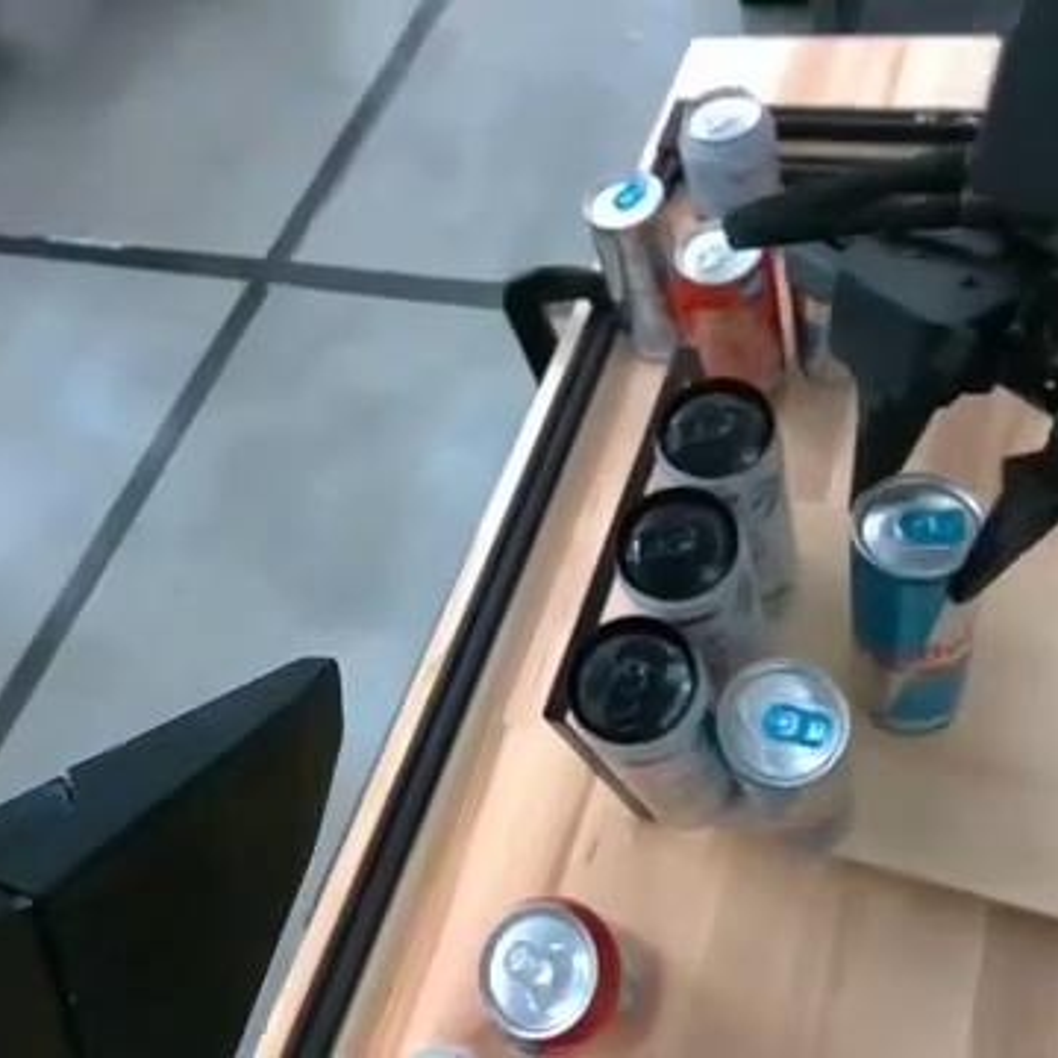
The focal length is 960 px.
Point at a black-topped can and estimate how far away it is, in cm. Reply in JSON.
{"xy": [686, 571], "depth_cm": 39.9}
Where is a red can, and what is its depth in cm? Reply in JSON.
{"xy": [724, 292], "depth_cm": 57.3}
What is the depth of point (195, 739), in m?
0.08
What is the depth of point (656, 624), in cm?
39.0
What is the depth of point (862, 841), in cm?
47.7
